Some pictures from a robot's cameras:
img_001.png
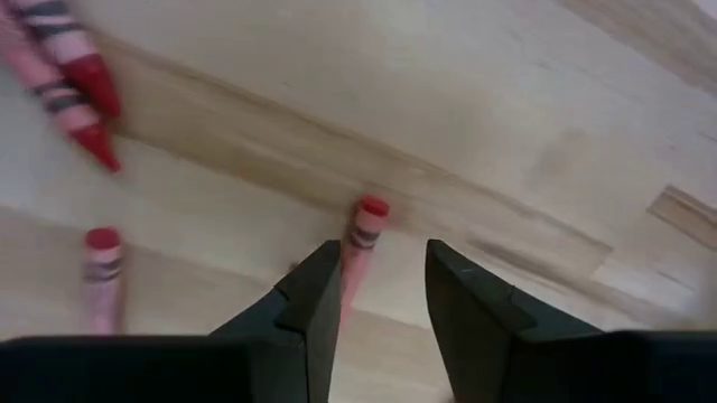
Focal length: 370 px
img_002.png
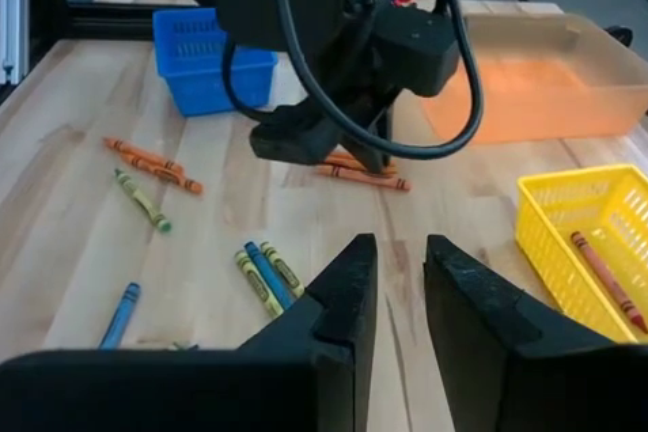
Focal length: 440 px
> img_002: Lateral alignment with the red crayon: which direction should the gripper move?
Right
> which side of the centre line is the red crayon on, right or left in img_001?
Left
